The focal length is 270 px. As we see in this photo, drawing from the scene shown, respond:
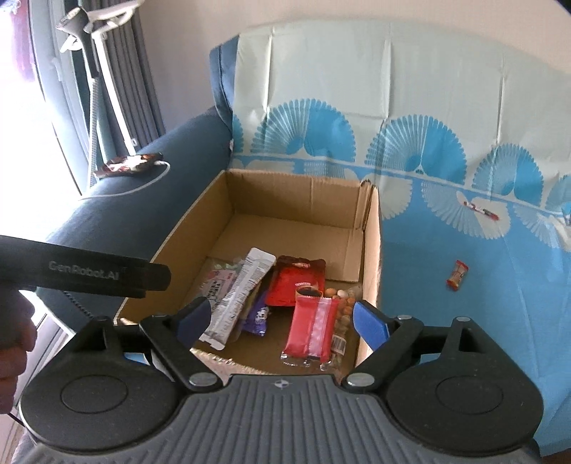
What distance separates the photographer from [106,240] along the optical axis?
374 millimetres

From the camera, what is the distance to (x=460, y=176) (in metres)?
0.56

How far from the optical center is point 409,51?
48.3 centimetres

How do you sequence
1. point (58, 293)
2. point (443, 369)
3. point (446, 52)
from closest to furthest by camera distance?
point (443, 369), point (58, 293), point (446, 52)

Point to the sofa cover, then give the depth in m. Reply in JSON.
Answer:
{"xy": [494, 297], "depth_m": 0.373}

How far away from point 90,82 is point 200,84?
42.7 centimetres

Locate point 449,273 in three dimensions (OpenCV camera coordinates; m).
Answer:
(0.311, 0.062, 0.429)

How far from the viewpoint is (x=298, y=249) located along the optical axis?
47.3cm

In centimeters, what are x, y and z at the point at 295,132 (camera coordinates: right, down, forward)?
(3.2, -27.6, 65.0)

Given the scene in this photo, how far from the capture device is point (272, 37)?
22.08 inches

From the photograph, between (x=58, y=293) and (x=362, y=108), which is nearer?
(x=58, y=293)

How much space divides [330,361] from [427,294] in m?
0.23

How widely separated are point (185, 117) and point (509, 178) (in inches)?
46.38

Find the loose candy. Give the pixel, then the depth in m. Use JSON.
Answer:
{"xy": [457, 275], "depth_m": 0.415}

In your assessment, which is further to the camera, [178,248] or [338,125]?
[338,125]

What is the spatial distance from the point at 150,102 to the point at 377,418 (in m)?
1.22

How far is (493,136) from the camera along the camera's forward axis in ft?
1.64

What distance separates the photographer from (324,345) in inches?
11.56

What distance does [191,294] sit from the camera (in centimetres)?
40.7
